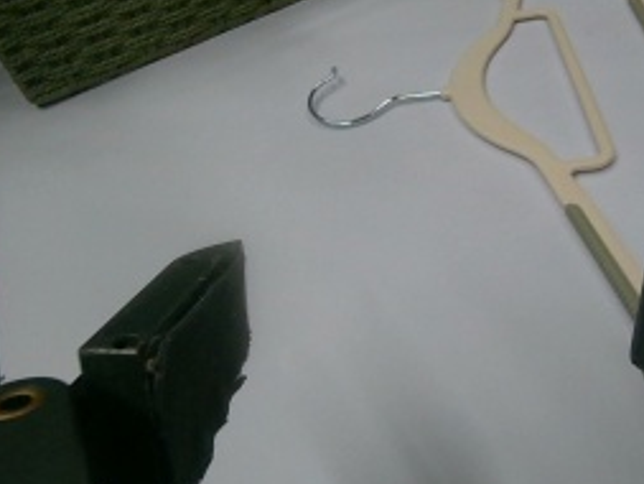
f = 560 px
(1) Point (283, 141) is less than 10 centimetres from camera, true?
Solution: no
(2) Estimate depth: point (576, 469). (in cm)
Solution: 15.9
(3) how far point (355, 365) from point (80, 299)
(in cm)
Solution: 14.1
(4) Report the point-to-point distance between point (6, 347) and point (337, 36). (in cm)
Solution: 26.9
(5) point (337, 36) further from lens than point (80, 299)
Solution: yes
